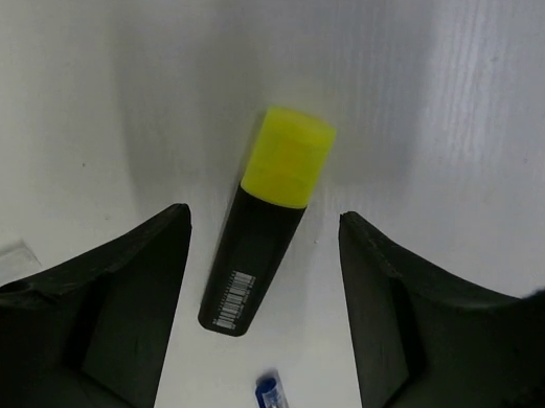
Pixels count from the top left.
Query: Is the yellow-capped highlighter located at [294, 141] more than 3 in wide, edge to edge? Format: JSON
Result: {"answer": false}
